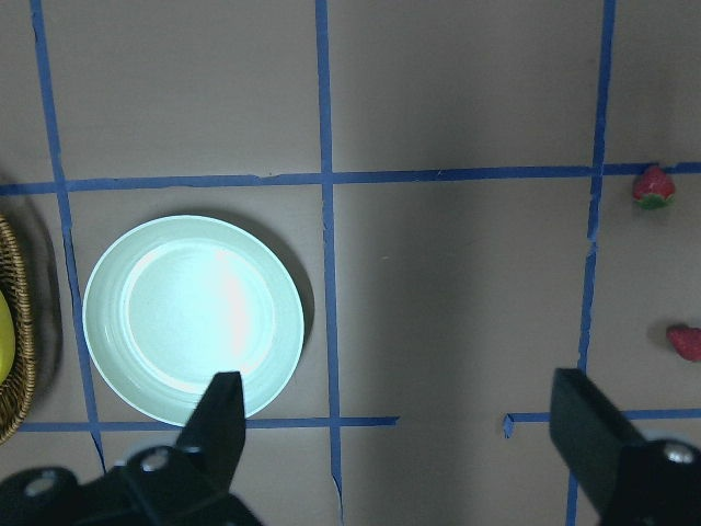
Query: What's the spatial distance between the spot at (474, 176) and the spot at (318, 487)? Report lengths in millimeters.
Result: around 341 millimeters
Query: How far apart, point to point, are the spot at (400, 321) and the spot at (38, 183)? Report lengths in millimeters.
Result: around 347 millimeters
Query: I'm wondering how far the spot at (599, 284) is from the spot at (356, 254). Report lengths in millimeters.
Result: around 226 millimeters
